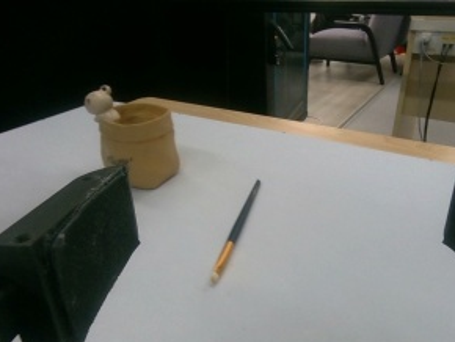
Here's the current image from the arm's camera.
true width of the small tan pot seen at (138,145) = 79 millimetres
